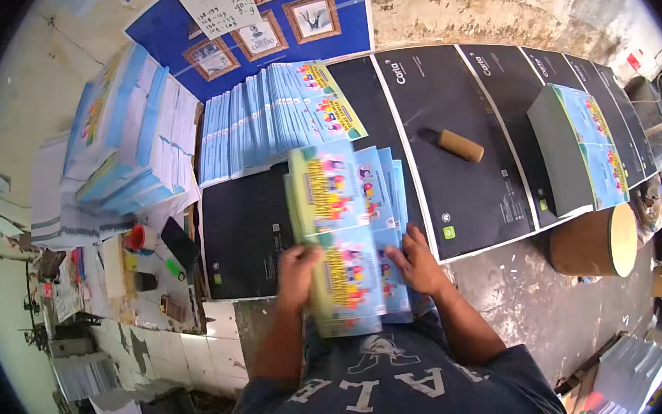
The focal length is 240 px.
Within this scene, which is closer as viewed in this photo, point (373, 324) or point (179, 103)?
point (373, 324)

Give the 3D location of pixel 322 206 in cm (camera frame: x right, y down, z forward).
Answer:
(-1.4, -0.1, 39.6)

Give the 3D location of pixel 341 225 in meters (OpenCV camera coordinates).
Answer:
(0.018, 0.030, 0.392)

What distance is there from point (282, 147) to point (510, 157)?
0.559 metres

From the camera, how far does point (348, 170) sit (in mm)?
398

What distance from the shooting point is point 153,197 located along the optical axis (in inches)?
22.21

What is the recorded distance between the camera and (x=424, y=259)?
375 millimetres

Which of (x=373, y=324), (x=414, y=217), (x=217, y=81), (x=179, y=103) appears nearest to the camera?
(x=373, y=324)

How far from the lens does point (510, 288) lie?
102.7cm

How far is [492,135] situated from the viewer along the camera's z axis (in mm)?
484

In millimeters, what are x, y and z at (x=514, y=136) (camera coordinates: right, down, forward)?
(472, -186, 467)

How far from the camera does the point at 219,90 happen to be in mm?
650

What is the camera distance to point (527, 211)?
43.2cm

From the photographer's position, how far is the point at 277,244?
54.2 cm

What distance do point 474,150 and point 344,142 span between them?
0.975 feet

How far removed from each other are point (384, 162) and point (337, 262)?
0.657ft

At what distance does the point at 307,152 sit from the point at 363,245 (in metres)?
0.188

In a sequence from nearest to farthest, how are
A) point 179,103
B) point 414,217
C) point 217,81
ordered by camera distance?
point 414,217, point 179,103, point 217,81

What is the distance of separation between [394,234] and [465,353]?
26.5cm

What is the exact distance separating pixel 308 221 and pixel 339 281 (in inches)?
4.41

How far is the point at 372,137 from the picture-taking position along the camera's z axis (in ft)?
1.787
